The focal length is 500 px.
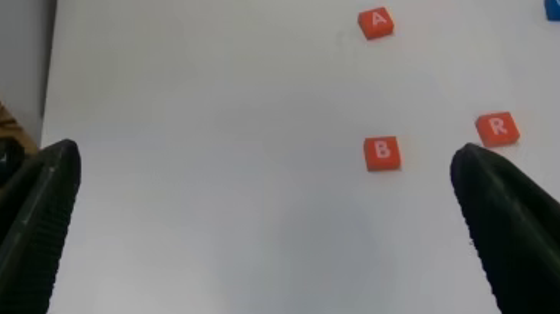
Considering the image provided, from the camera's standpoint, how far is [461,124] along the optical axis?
524mm

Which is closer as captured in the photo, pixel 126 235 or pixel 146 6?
pixel 126 235

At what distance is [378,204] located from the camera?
0.482m

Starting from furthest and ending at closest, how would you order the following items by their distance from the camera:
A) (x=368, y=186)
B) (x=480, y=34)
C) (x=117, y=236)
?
(x=480, y=34), (x=368, y=186), (x=117, y=236)

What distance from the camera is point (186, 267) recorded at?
17.62 inches

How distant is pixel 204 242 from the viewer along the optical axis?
0.459m

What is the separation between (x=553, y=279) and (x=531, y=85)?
0.515 meters

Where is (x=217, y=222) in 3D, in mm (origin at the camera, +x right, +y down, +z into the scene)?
(-61, 63, 469)

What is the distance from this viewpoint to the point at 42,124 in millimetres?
537

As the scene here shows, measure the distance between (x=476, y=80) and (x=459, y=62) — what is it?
0.091 feet

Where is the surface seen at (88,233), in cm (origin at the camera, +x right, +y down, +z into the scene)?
(-18.6, 7.4, 46.1)

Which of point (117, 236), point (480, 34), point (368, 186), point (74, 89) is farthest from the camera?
point (480, 34)

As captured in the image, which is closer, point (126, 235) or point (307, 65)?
point (126, 235)

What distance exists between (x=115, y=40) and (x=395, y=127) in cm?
33.2

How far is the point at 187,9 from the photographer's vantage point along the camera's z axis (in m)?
0.594

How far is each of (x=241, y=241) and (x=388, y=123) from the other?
195 mm

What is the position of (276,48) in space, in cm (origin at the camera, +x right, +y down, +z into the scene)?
(-0.5, -12.3, 56.8)

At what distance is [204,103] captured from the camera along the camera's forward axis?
53.2 centimetres

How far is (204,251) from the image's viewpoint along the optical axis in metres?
0.454

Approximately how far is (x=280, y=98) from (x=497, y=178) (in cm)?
43.3

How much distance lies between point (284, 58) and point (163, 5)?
0.169 meters

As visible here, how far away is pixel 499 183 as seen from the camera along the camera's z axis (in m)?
0.110
